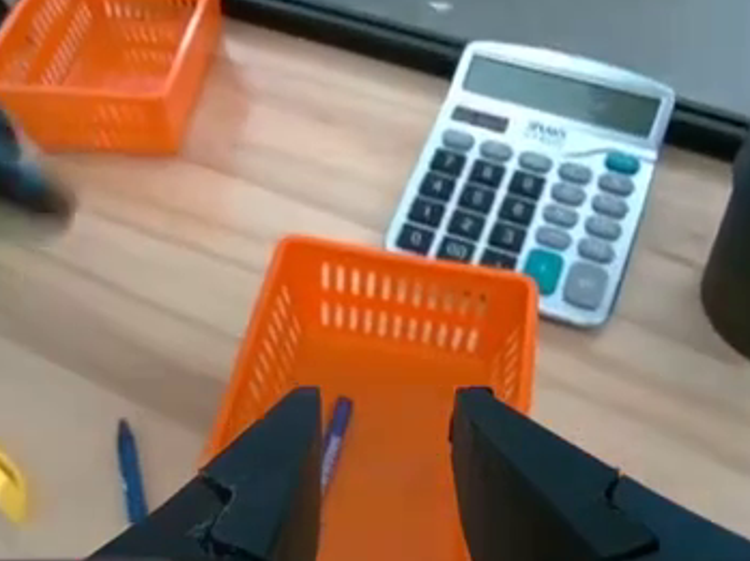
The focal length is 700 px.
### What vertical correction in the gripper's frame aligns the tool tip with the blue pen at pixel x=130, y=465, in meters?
0.122 down

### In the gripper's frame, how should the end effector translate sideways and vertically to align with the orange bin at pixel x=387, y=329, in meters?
0.017 right, then 0.076 down

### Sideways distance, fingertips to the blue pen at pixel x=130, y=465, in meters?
0.098 left

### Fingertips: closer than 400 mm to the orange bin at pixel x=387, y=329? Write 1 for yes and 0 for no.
1

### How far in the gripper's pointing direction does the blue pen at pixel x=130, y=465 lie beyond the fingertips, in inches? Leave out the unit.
6.5

